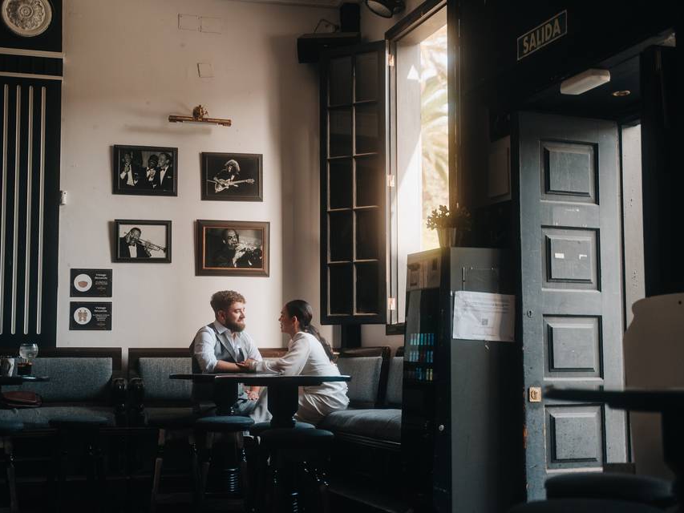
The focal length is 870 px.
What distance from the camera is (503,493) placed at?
4.49 meters

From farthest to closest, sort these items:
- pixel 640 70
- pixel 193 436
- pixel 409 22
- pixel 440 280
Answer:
pixel 409 22 → pixel 193 436 → pixel 440 280 → pixel 640 70

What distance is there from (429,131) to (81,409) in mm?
5405

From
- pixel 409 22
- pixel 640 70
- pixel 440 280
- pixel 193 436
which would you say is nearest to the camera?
pixel 640 70

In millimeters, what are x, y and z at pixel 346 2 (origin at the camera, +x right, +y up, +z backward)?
(42, 2216, -7572)

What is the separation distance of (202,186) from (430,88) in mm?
3494

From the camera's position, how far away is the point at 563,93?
4.44m

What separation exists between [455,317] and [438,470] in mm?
789

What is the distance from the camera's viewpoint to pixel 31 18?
6.99 metres

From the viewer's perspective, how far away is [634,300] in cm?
502

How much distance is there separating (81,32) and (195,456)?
3.83 m

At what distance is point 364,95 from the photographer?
23.1 feet

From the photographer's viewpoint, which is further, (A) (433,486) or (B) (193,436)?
(B) (193,436)

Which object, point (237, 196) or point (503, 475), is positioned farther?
point (237, 196)

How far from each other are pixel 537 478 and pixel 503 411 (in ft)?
1.26

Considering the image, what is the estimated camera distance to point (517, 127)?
4791mm

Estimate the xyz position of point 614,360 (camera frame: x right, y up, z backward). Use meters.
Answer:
(1.50, -0.57, -4.79)

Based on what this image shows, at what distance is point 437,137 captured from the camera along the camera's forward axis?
392 inches

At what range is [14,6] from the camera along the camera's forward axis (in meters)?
6.98

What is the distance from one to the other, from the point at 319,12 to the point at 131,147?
211 centimetres

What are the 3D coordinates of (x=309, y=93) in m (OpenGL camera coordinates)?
(-0.29, 1.45, -7.72)

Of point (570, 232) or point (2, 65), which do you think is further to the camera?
point (2, 65)

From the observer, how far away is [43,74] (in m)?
6.98
